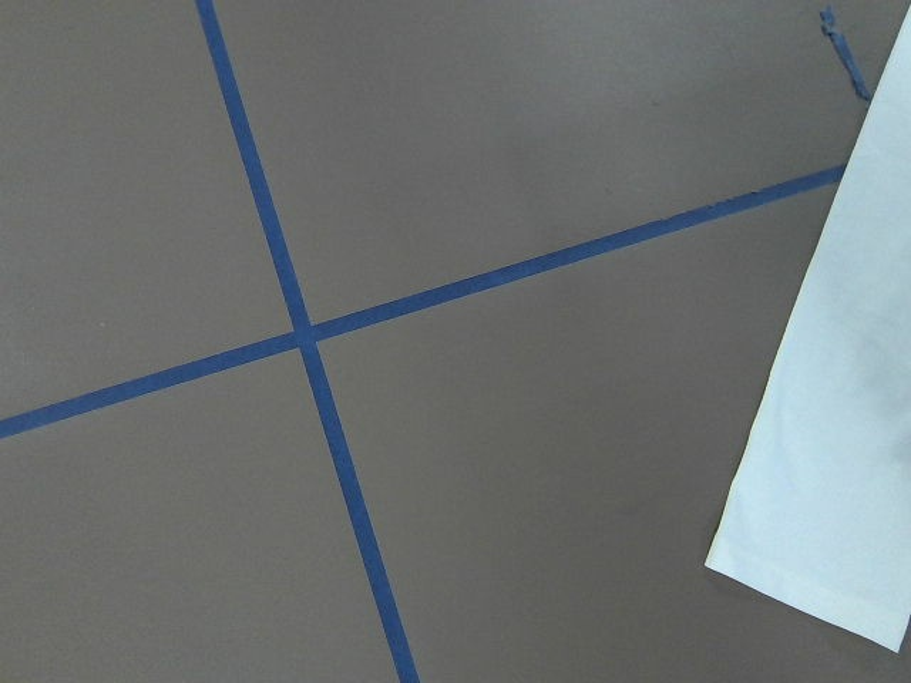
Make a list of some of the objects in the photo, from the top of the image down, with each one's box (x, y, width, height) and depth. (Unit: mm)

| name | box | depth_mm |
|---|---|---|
| blue tape scrap | [820, 6, 51, 96] | 452 |
| white cloth | [706, 17, 205, 635] | 388 |

